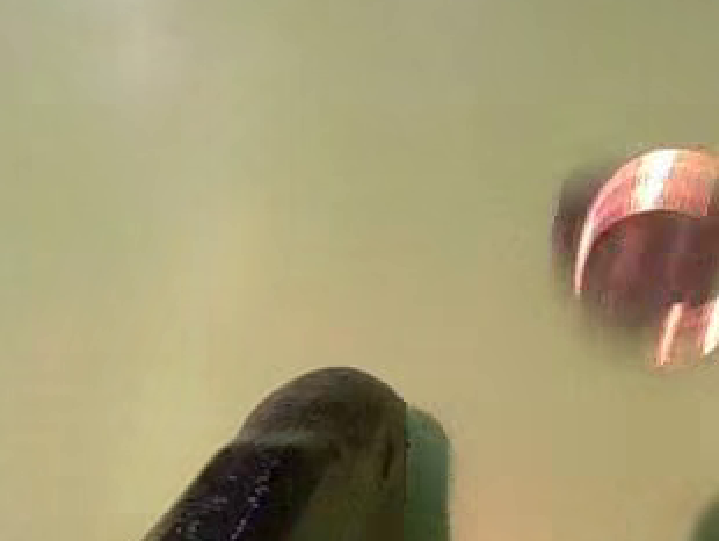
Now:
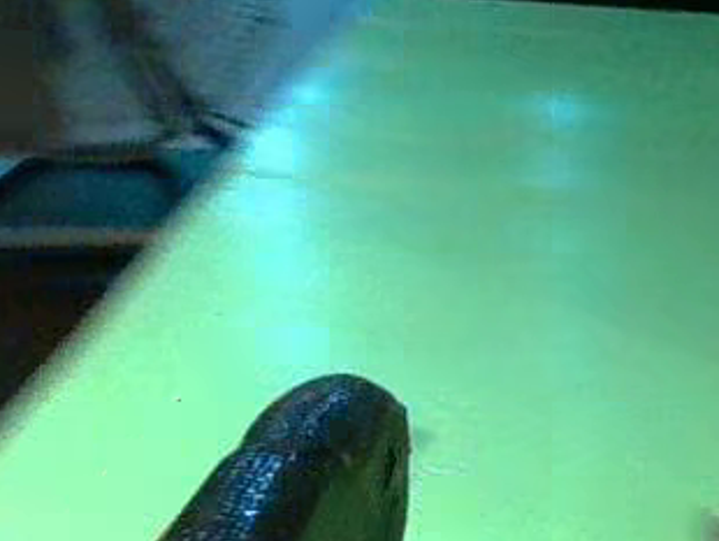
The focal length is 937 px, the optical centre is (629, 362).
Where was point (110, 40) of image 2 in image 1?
out of view
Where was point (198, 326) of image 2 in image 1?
out of view
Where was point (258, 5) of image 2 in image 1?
out of view
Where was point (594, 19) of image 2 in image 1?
out of view
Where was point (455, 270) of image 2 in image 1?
out of view
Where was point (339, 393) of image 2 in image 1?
on the gripper
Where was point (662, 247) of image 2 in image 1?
out of view
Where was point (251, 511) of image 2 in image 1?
on the gripper
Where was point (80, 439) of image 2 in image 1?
out of view
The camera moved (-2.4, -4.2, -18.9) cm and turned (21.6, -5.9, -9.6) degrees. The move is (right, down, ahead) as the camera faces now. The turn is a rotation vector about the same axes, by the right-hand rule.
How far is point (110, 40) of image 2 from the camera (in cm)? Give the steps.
In image 1: out of view, so can't triangulate
Depth: about 88.9 cm
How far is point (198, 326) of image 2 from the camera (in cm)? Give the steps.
In image 1: out of view, so can't triangulate
Depth: about 39.5 cm
